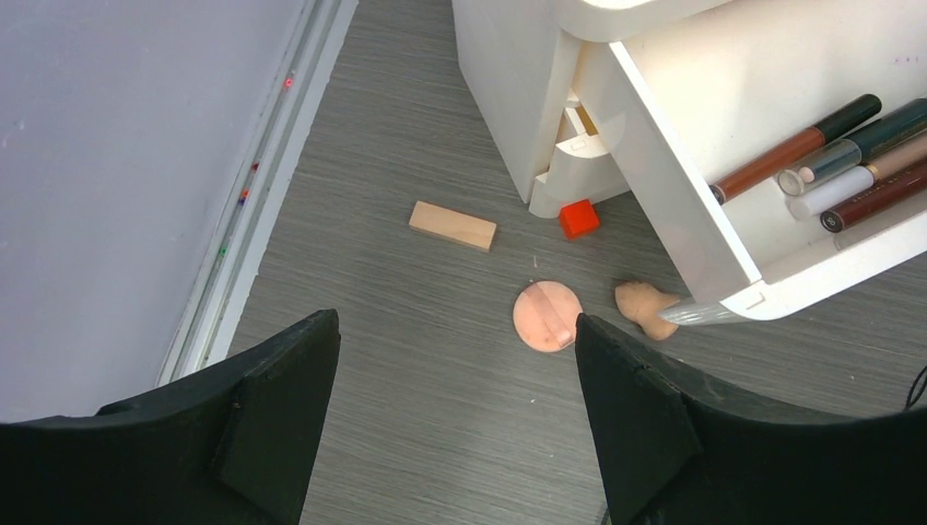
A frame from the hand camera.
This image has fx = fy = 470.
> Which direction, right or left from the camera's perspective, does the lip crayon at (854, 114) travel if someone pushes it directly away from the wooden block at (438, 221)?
Right
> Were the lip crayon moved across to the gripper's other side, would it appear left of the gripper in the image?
Yes
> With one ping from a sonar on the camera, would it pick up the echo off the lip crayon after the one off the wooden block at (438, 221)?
No
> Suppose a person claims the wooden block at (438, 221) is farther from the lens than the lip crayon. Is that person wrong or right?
Right
